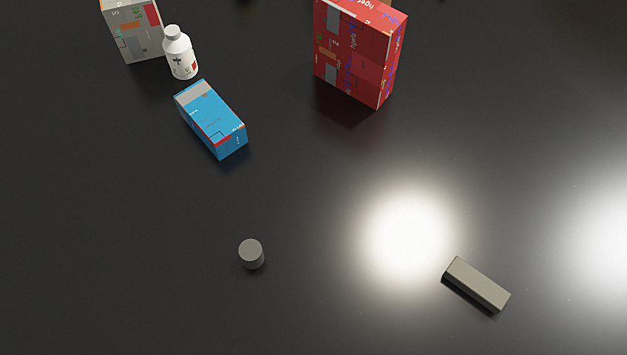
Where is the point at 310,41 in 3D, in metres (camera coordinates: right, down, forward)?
(-0.006, -0.299, 1.181)

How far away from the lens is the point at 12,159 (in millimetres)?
1044

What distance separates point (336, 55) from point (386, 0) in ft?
0.679

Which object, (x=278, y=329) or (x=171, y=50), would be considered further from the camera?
(x=171, y=50)

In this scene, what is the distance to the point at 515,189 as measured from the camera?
1.013m

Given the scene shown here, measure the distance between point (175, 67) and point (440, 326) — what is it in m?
0.712

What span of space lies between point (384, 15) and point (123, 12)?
50.0 centimetres

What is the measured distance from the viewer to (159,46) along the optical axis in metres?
1.134

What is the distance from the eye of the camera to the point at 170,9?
122.5 centimetres

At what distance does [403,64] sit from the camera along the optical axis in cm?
115.1

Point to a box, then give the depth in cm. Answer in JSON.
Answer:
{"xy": [211, 119], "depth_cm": 101.0}

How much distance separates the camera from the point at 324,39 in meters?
1.021

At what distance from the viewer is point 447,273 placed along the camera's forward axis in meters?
0.912

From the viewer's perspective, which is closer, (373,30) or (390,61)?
(373,30)

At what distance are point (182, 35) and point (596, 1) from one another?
3.060 feet

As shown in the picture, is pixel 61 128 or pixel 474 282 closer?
pixel 474 282

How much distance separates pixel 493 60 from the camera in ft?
3.793

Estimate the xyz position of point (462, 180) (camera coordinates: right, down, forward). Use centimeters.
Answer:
(28.3, 0.6, 102.2)
